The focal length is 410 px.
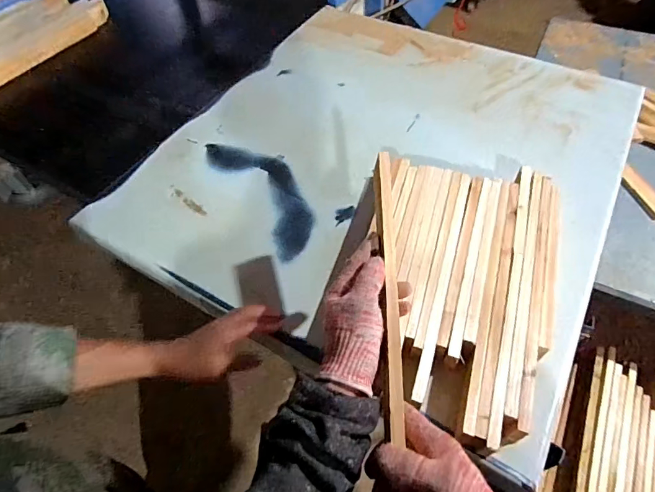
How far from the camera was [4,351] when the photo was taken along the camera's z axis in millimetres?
472

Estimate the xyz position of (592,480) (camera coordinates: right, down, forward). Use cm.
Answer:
(52.9, 46.7, 81.2)

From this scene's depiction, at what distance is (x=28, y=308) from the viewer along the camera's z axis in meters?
1.457

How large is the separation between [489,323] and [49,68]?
3.808 ft

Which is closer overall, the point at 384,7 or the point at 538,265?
the point at 538,265

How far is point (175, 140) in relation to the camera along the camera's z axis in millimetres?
867

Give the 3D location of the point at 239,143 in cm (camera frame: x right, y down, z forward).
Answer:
(-18.5, -21.5, 85.7)

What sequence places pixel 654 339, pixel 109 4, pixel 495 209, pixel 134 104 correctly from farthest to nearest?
1. pixel 654 339
2. pixel 109 4
3. pixel 134 104
4. pixel 495 209

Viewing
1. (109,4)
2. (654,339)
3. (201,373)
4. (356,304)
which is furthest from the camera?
(654,339)

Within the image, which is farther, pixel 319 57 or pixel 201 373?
pixel 319 57

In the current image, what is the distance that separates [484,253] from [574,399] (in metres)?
0.530

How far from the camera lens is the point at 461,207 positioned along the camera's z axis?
66.1 centimetres

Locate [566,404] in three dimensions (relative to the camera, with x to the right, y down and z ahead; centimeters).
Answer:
(52.4, 34.6, 89.2)

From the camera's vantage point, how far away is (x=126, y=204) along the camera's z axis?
751 mm

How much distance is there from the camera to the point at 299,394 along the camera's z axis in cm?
39.1

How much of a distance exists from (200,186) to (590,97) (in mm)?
821

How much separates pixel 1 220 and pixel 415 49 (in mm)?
1641

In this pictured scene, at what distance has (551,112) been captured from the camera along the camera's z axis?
0.840 meters

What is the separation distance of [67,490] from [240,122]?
70.7cm

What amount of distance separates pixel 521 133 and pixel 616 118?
0.188 m

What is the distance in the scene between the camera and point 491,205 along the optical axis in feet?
2.159

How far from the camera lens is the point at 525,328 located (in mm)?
536

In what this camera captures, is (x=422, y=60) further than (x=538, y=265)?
Yes
